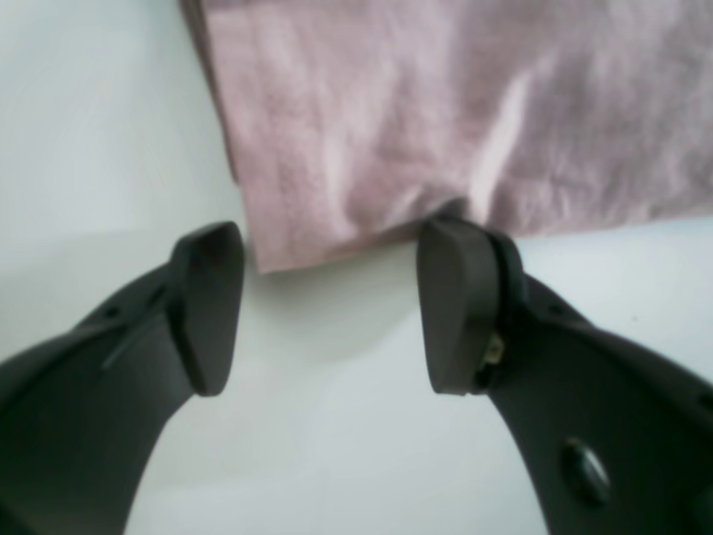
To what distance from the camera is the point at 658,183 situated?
121 mm

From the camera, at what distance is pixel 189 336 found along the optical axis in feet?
0.27

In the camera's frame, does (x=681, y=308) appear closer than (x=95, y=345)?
No

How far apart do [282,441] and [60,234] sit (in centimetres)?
10.4

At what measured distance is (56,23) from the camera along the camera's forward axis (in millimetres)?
113

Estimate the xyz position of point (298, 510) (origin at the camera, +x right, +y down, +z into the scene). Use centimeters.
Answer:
(-2.2, 9.4, 15.3)

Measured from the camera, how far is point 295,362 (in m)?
0.14

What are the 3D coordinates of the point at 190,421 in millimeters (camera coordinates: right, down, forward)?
(-61, 57, 145)

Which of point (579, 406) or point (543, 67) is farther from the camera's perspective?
point (543, 67)

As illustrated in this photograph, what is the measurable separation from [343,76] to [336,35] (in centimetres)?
1.1

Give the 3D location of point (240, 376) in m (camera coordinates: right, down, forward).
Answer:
(-0.041, 0.038, 0.139)

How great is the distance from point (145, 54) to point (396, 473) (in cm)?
16.0

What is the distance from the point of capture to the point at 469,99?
4.57 inches

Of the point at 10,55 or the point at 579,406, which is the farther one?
the point at 10,55

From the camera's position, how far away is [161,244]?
0.421ft

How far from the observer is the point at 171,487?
153mm

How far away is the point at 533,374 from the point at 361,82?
8.6 cm

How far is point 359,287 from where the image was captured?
0.425 ft

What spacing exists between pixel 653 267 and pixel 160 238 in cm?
15.6

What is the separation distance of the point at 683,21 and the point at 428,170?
0.08 meters

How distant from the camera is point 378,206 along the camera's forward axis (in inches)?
4.70
